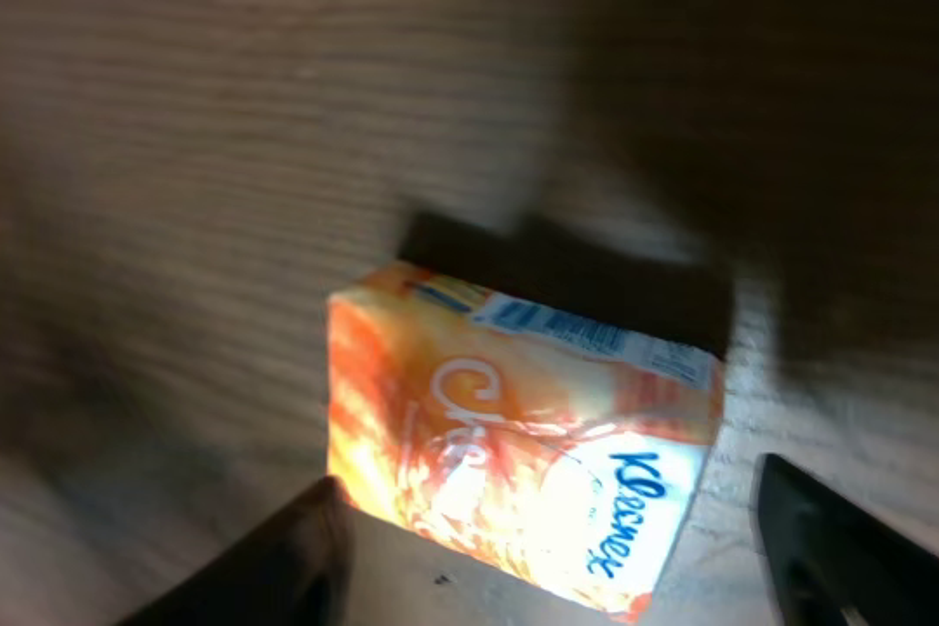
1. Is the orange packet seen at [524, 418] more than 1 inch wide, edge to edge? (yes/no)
yes
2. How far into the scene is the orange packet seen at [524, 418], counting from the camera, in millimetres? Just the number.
97
